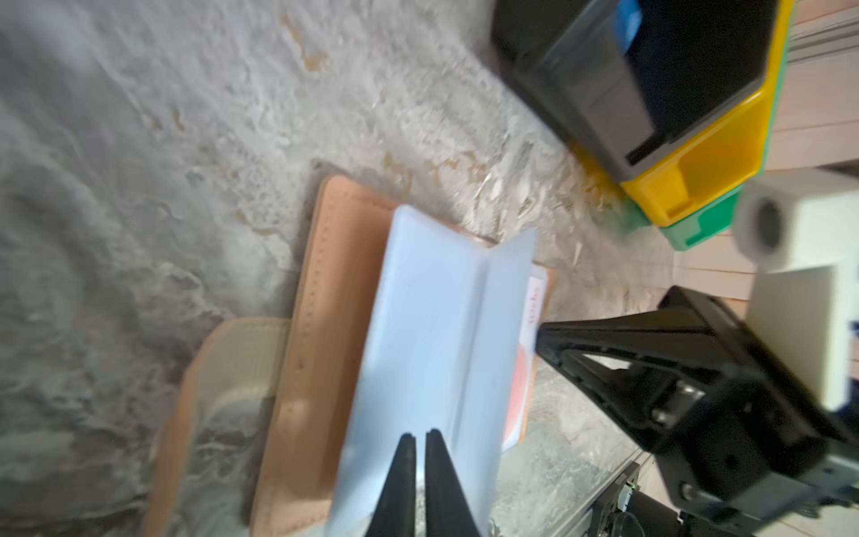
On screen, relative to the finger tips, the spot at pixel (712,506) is lower.
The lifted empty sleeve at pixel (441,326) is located 4 centimetres from the end effector's fingertips.
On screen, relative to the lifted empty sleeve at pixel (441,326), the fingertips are lower.
